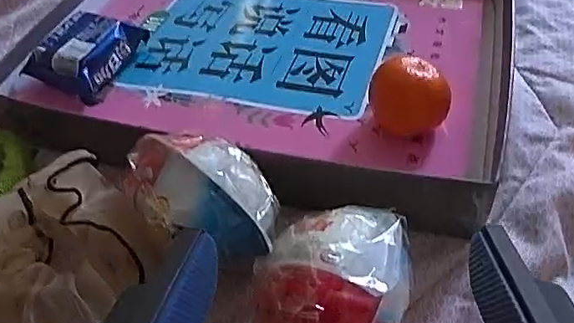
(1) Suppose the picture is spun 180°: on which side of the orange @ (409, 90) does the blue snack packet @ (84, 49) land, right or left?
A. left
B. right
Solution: B.
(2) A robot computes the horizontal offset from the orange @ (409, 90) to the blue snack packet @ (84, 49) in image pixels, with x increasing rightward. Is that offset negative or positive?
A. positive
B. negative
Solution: B.
